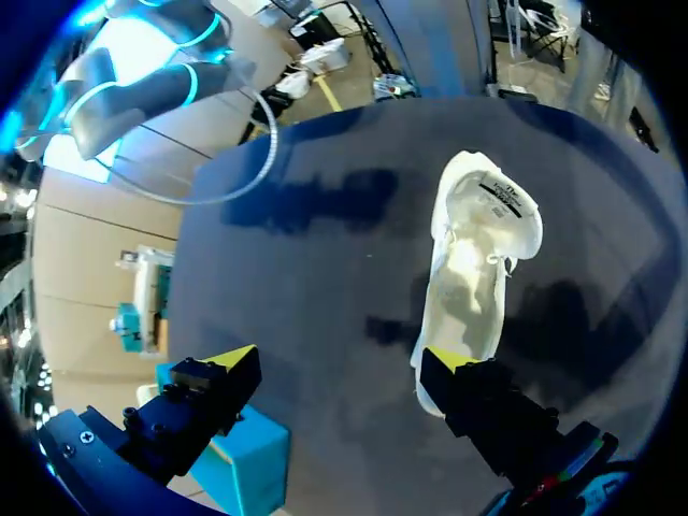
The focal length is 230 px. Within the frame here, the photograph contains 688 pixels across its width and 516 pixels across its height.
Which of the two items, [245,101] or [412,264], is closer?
[412,264]

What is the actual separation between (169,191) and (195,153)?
0.41 m

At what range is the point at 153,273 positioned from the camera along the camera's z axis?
4.029ft

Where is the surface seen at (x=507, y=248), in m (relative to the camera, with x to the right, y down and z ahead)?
(0.122, -0.011, 0.135)

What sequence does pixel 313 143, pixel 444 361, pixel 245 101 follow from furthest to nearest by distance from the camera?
pixel 245 101 > pixel 313 143 > pixel 444 361

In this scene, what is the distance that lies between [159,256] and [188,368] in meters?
1.75

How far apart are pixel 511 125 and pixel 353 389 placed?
1.570 feet

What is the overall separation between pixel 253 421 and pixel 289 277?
29.3 centimetres

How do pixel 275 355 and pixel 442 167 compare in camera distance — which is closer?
pixel 442 167

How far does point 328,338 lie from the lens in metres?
0.33

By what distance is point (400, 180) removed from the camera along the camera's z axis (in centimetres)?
31.3

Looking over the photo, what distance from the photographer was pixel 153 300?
1253mm

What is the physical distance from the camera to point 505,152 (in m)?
0.24

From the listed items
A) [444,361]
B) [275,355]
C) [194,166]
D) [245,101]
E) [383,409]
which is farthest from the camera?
[245,101]

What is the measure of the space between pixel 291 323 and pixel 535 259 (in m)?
0.38

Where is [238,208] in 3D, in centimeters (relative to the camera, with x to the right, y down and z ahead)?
(-25.2, -13.4, 49.9)

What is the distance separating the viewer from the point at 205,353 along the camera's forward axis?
1.606 feet

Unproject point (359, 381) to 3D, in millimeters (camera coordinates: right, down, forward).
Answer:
(25, 168, 294)

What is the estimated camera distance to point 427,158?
0.974ft

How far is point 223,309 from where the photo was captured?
469 mm

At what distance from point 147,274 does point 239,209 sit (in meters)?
1.31

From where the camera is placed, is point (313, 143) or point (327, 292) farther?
point (313, 143)

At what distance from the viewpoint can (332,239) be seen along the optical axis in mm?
353
